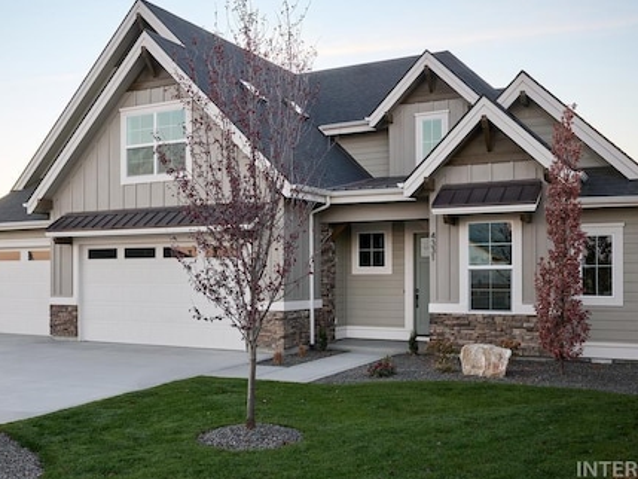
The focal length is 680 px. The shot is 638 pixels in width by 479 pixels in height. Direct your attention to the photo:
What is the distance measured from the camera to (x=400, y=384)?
10.1 m

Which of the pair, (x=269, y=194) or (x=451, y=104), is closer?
(x=269, y=194)

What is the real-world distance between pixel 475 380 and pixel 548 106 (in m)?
6.71

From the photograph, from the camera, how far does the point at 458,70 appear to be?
16554 millimetres

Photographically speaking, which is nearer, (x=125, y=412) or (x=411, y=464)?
(x=411, y=464)

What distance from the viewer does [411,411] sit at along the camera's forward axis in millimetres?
8374

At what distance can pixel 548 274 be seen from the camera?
35.5ft

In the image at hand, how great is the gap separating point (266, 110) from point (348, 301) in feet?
27.9

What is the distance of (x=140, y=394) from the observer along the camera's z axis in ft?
31.6

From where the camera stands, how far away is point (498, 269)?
12928 millimetres

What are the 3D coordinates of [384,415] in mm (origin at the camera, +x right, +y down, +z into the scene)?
(769, 2082, 8137)

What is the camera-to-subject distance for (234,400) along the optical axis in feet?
29.6

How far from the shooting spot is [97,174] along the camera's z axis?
16.1 m

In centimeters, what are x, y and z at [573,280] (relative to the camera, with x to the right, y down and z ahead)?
(389, 62, 1068)

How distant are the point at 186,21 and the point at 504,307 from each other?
10.9 m

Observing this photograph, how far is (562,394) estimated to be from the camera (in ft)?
30.9

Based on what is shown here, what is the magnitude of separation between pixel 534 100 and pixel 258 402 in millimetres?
9188

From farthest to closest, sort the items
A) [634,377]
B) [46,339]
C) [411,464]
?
[46,339], [634,377], [411,464]

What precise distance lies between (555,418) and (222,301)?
3.97 metres

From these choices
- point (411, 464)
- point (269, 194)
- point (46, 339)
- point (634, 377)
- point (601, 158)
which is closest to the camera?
point (411, 464)

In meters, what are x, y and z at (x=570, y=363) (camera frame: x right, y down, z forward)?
(4.50, 2.23, 12.52)

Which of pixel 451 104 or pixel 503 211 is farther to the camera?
pixel 451 104

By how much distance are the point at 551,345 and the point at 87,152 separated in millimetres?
11253
